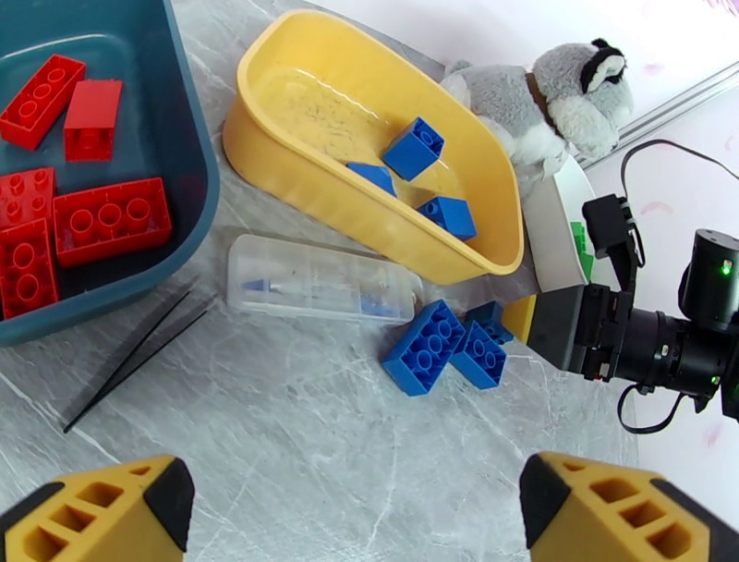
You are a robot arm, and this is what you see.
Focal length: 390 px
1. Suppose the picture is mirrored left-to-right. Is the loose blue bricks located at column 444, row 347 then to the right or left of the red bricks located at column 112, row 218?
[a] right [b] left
b
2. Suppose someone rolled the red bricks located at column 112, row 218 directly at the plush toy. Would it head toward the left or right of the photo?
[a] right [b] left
a
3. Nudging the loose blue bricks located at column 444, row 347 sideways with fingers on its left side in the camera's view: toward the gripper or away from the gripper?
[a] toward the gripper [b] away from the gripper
b
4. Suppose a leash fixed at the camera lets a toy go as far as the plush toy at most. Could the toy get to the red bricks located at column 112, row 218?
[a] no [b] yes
b
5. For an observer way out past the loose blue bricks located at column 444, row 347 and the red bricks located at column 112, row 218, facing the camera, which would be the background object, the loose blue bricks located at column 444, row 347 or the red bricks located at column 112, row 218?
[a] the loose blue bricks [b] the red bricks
b
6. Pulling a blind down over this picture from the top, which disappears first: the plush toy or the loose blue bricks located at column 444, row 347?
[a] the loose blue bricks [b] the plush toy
b
